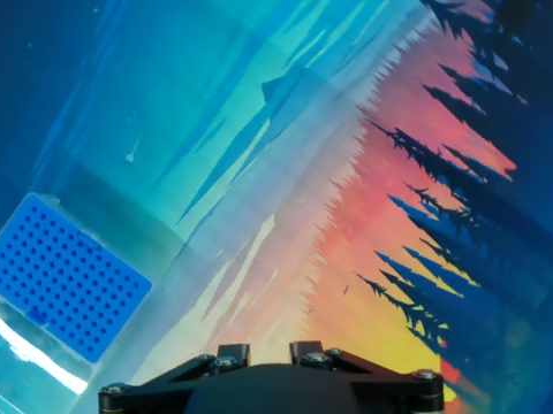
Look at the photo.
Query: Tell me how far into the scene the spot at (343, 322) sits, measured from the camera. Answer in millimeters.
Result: Roughly 436 millimeters
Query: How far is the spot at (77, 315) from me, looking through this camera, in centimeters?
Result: Roughly 41.4 centimeters
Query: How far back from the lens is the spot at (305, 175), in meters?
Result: Roughly 0.436 meters
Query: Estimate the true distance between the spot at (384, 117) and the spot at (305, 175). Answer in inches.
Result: Roughly 3.1 inches
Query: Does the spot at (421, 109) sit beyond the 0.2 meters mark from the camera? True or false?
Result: True
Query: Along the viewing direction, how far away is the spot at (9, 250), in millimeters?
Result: Roughly 415 millimeters
